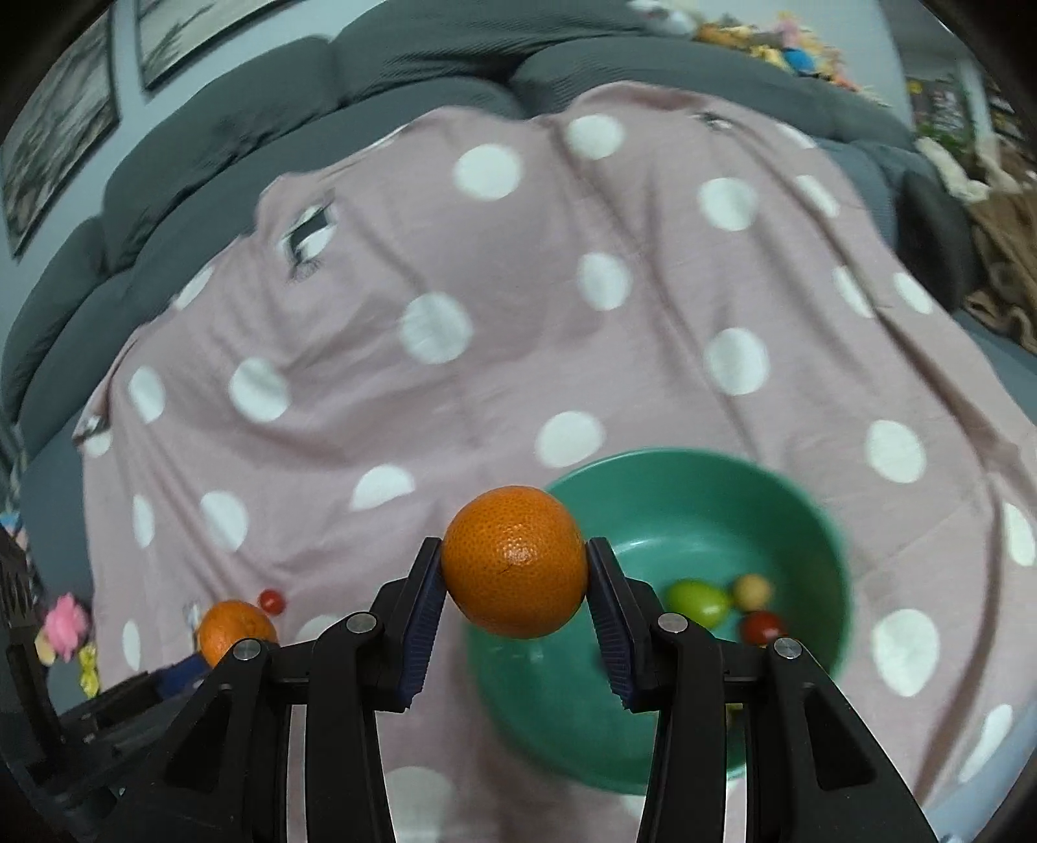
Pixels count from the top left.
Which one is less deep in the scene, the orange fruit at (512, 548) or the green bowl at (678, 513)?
the orange fruit
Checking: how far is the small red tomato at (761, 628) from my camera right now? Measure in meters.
0.187 meters
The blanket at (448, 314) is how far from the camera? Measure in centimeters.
37.5 centimeters
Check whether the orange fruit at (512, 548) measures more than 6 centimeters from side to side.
no
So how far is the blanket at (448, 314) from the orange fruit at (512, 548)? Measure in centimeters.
32.0 centimeters
